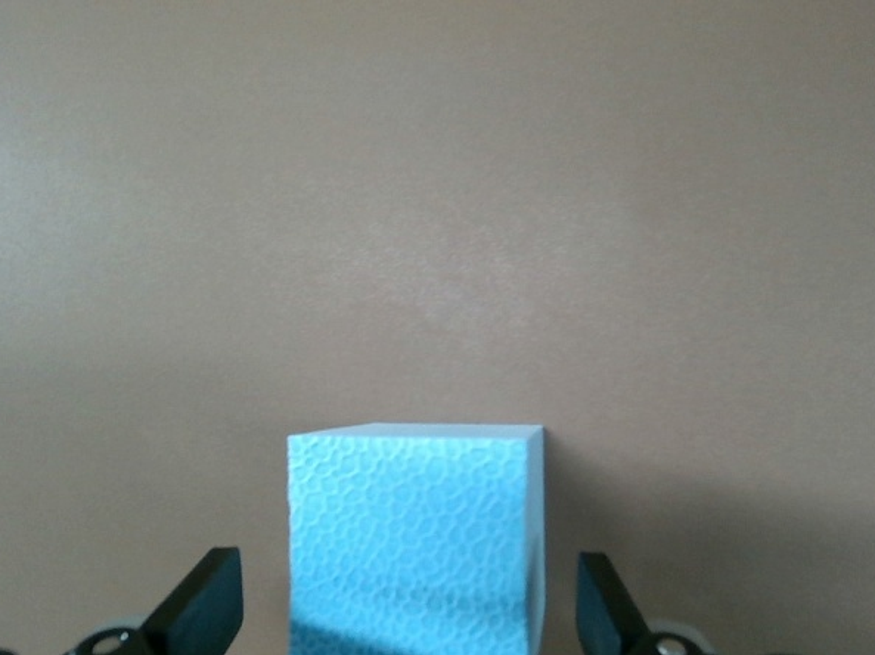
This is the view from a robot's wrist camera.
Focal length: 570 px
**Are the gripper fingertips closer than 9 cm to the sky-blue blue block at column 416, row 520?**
Yes.

